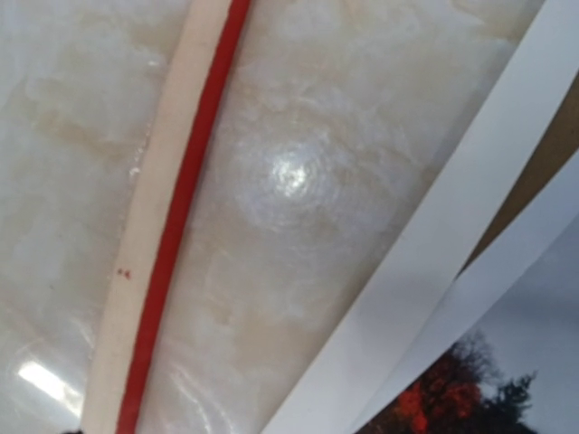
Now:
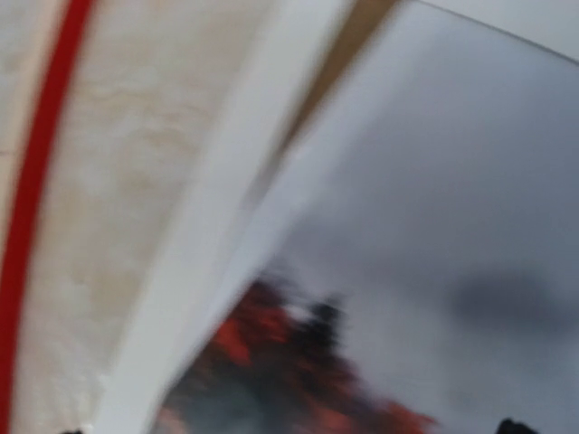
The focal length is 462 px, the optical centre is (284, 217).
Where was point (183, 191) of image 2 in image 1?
[378, 243]
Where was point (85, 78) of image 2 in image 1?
[259, 79]
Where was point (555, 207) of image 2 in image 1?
out of view
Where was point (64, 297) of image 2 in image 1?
[200, 336]
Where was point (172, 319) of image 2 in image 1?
[347, 382]
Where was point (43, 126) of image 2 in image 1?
[203, 127]
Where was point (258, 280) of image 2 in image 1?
[450, 353]
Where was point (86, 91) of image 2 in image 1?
[260, 96]
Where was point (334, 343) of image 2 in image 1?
[513, 421]
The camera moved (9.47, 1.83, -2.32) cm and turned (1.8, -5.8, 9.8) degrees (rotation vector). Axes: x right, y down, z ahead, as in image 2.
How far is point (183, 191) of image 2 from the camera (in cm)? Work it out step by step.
Same point in image 1: (378, 243)
Lens distortion: small
Corrected for the turn = (378, 243) rotated by (-1.8, 5.8, -9.8) degrees = (432, 237)
Disparity in x = 432 - 183 = 249 px
Pixels from centre = 432 - 284 = 148 px
Depth = (focal length * move right - pixels from centre * move ahead) / disparity = (462 * 9.47 - 148 * (-2.32)) / 249 = (4375.14 - (-343.36)) / 249 = 4718.5 / 249 = 18.9 cm
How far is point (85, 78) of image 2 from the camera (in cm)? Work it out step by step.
Same point in image 1: (259, 79)
Lens distortion: too large to triangulate
Depth ~ 20.5 cm
